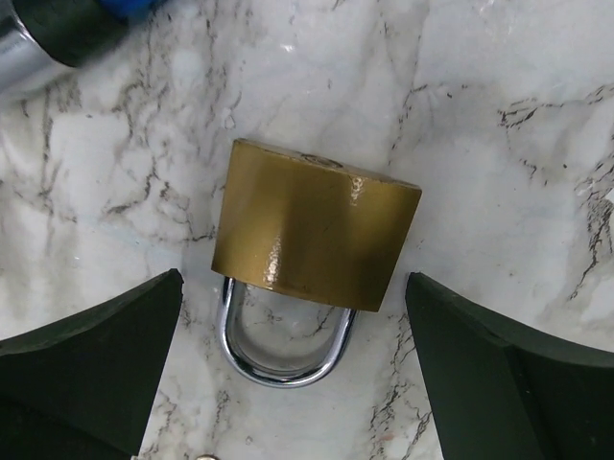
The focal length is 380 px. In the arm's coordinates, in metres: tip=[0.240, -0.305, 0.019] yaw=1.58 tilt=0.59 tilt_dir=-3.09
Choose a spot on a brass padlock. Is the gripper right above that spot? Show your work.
Brass padlock: at (314, 227)
Spot straight below the gripper: (293, 281)
Error right in the image ≈ 0.008 m
Error up in the image ≈ 0.027 m
Image right, in the arm's axes = (cos(yaw), sin(yaw)) = (cos(1.58), sin(1.58)) = (-0.009, 1.000)
Image up, in the arm's axes = (-sin(yaw), cos(yaw)) = (-1.000, -0.009)
Move = error right * image right + error up * image up = 0.008 * (-0.009, 1.000) + 0.027 * (-1.000, -0.009) = (-0.027, 0.008) m
Target = tip + move = (0.240, -0.305) + (-0.027, 0.008) = (0.213, -0.297) m
Length of the move = sqrt((-0.027)^2 + 0.008^2) = 0.028 m
Lined up (within 0.02 m)? 0.028 >= 0.02, so no
